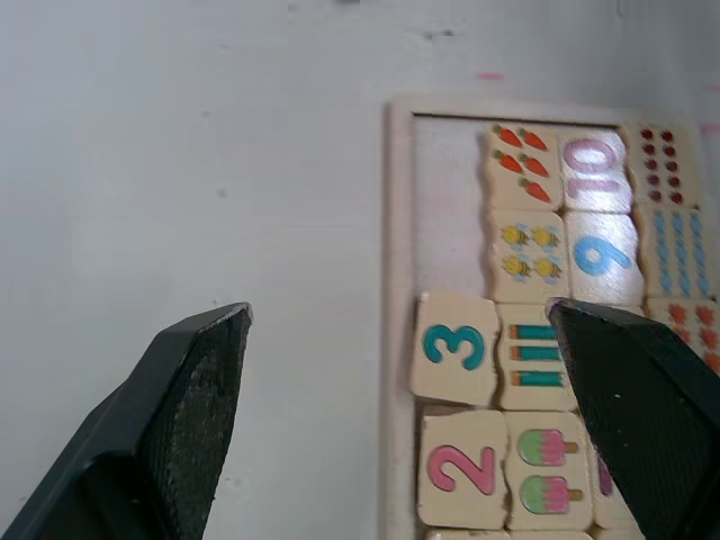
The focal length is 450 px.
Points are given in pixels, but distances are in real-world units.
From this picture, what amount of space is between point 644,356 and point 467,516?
0.306ft

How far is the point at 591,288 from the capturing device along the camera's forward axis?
0.158 m

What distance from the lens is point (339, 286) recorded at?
0.520 ft

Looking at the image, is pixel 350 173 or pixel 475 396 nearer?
pixel 475 396

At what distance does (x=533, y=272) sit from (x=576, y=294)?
0.017m

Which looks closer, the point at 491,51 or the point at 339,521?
the point at 339,521

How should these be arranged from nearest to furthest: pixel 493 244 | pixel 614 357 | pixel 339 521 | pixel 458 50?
1. pixel 614 357
2. pixel 339 521
3. pixel 493 244
4. pixel 458 50

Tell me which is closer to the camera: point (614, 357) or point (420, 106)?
point (614, 357)

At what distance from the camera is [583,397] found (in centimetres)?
8.9

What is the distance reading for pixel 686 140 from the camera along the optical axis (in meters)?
0.181

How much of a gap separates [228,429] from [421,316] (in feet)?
0.276

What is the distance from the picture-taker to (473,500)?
0.453 ft

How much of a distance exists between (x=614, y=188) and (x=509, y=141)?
44 mm

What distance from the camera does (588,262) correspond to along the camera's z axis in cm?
16.1

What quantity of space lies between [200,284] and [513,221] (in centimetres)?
11.5

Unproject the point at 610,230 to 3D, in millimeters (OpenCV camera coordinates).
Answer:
(93, -15, 165)

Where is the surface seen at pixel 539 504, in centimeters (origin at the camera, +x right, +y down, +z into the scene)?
(5.7, 7.4, 13.9)

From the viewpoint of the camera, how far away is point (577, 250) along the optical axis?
0.530 feet

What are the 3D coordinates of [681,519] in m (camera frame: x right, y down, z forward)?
(0.046, 0.036, 0.062)

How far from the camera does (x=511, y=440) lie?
0.472 ft

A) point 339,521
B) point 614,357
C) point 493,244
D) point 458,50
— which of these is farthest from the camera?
point 458,50

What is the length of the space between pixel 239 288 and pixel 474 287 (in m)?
0.084

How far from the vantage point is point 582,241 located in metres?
0.162
